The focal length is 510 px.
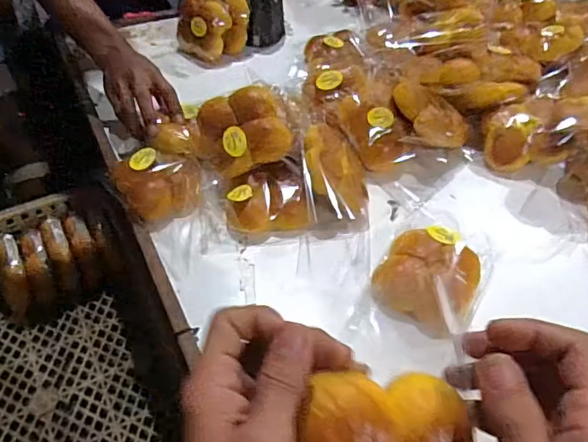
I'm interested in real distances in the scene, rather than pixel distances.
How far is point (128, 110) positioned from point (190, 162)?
0.120 meters

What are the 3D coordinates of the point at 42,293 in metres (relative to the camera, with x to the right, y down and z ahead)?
(-0.412, 0.118, 0.830)

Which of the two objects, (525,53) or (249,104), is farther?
(525,53)

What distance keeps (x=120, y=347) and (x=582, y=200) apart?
730 millimetres

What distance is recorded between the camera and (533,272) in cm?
62.1

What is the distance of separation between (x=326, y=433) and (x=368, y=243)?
1.328 ft

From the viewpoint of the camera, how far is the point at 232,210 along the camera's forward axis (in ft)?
2.041

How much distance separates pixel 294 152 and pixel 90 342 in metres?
0.478

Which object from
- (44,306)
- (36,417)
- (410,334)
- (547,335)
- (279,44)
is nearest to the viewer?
(547,335)

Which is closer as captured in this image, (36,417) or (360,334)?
(360,334)

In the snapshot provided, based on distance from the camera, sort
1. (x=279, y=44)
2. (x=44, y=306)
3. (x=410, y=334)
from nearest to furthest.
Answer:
(x=410, y=334), (x=44, y=306), (x=279, y=44)

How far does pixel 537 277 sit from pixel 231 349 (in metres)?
0.496

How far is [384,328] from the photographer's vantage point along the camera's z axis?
0.542 m

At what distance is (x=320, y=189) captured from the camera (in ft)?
1.993

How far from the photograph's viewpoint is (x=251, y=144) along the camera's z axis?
0.632 metres

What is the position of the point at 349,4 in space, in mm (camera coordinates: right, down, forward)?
(119, -463, 1082)

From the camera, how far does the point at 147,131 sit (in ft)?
2.212

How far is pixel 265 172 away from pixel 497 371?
45.2 cm

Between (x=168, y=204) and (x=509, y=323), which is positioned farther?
(x=168, y=204)

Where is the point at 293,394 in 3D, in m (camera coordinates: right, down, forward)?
(0.000, 0.078, 0.228)

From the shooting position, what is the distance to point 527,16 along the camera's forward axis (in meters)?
0.920

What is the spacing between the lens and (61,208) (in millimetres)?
860

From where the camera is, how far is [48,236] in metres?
0.837
